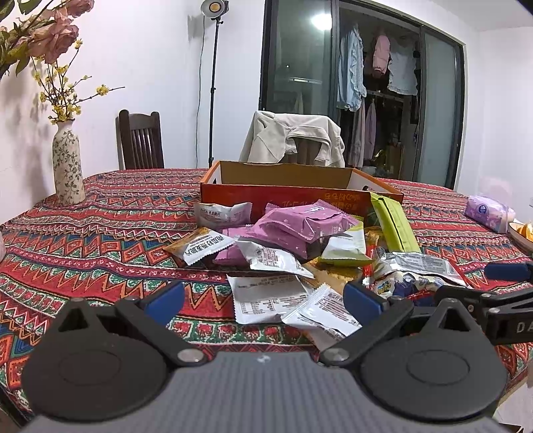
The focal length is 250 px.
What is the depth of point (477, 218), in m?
0.478
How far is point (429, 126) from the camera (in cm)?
207.5
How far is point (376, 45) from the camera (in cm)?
211.4
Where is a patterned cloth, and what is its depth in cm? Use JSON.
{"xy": [97, 250], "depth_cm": 27.5}
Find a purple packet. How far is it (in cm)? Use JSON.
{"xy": [309, 223], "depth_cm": 25.8}
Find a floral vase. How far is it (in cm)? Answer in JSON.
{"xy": [65, 145], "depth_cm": 38.8}
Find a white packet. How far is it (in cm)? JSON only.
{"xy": [262, 257], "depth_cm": 22.2}
